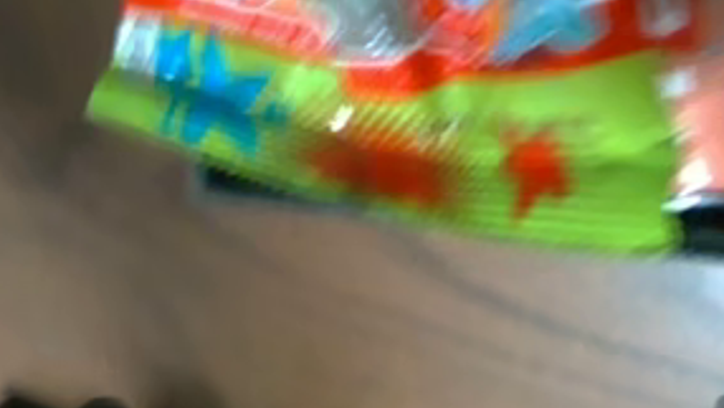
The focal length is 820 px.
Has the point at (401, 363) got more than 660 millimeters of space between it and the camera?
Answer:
No
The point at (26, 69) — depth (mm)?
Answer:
379 millimeters
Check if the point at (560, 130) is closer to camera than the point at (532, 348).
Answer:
Yes
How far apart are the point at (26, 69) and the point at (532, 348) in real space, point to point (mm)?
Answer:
259 millimeters
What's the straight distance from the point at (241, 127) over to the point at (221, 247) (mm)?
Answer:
179 millimeters
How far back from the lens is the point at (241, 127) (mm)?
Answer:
174 millimeters
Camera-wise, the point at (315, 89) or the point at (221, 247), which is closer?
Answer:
The point at (315, 89)
